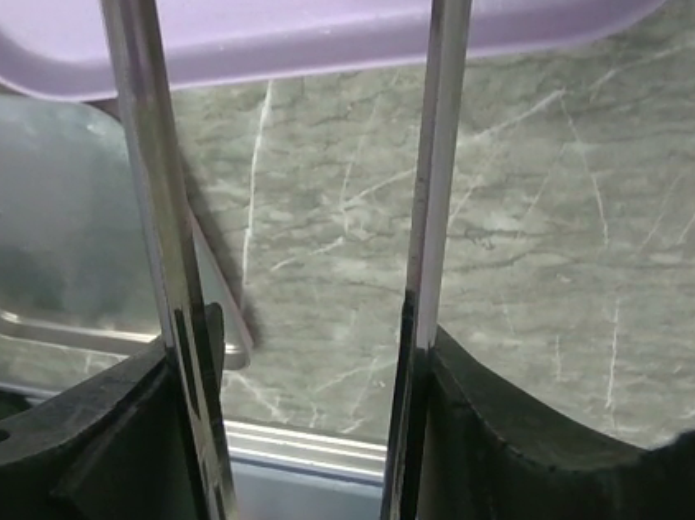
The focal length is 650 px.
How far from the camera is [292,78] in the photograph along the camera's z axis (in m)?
0.203

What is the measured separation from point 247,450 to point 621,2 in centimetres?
41.0

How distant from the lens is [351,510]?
0.532 m

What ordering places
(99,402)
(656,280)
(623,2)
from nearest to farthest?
(99,402), (623,2), (656,280)

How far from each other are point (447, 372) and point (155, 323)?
0.930 feet

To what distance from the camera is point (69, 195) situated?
0.279 m

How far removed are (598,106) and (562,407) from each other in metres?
0.187

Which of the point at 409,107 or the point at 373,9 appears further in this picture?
the point at 409,107

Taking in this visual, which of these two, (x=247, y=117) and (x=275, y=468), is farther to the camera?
(x=275, y=468)

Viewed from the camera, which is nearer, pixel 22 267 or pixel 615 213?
pixel 615 213

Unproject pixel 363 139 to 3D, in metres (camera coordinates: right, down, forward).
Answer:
(0.005, -0.041, 0.217)

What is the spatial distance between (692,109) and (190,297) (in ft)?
0.501

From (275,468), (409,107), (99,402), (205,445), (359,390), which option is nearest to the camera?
(99,402)

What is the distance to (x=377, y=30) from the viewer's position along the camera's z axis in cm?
17.6

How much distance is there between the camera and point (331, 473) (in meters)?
0.474

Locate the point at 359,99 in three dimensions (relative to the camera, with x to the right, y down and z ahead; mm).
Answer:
(4, -51, 203)

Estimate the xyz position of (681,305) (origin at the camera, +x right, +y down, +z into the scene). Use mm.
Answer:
(125, 17, 246)

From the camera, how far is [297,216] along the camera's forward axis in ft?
0.840

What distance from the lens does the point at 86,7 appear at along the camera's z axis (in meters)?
0.195

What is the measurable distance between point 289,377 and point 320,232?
0.137 metres

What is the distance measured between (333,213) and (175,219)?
0.519 ft

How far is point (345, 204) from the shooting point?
24.4 cm

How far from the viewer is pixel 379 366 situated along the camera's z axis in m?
0.336
